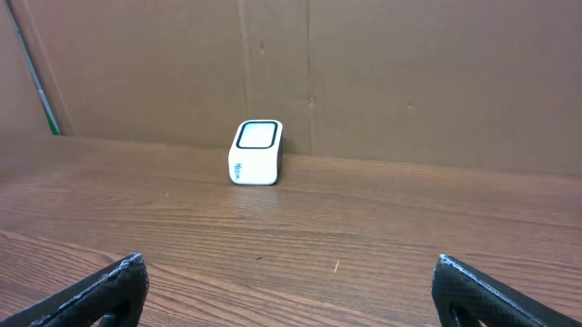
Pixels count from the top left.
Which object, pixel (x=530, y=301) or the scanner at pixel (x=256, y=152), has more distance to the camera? the scanner at pixel (x=256, y=152)
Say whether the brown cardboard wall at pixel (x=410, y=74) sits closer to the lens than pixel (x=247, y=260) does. no
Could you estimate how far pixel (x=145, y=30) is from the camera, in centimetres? about 68.8cm
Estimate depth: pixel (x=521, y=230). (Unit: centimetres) about 39.0cm
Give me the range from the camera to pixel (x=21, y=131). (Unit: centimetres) about 96.1cm
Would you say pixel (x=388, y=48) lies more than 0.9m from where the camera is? no
